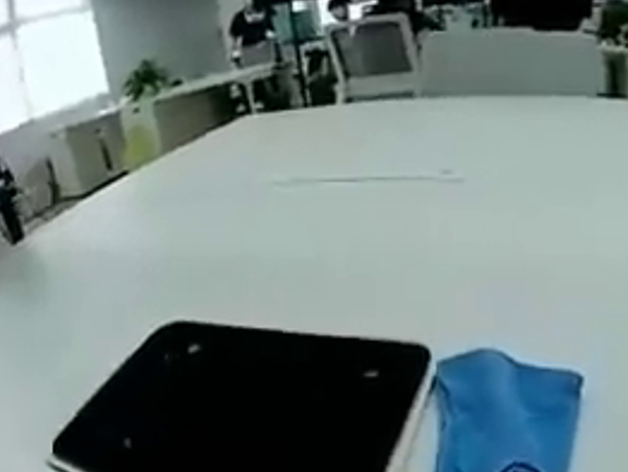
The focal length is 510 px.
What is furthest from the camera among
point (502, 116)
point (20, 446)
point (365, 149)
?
point (502, 116)

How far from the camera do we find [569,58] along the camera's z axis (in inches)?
40.79

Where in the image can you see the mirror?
(245, 430)

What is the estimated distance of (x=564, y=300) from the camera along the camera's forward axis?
0.33 metres

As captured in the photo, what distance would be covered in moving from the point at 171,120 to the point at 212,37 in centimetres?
306.3

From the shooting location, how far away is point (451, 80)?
1.20 m

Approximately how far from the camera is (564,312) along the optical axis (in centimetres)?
31.2

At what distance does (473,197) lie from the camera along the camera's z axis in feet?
1.76

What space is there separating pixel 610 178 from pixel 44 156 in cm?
533.8

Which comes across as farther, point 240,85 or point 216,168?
point 240,85

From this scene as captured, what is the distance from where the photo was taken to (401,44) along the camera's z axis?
2177 millimetres

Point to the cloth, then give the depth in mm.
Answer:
(504,437), 197 mm

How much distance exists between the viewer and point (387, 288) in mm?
391

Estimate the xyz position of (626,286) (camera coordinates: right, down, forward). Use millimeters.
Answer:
(230, 32, 322)

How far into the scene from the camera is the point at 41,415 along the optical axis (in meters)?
0.33

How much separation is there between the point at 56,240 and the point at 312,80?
4048 millimetres

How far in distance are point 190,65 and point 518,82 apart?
5910 millimetres

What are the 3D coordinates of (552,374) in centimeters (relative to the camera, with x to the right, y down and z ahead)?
(12.2, 7.0, 23.3)

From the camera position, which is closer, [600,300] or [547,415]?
[547,415]
